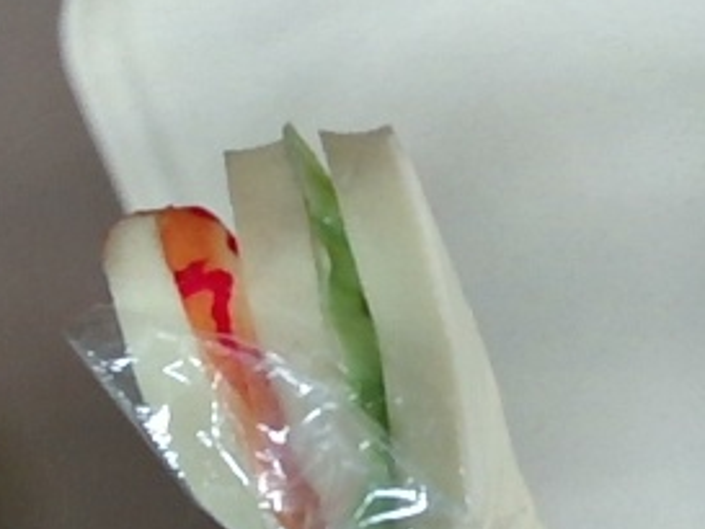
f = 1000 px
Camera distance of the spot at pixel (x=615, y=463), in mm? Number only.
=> 299
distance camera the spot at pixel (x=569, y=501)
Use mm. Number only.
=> 308
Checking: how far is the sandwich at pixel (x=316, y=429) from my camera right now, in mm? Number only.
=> 149
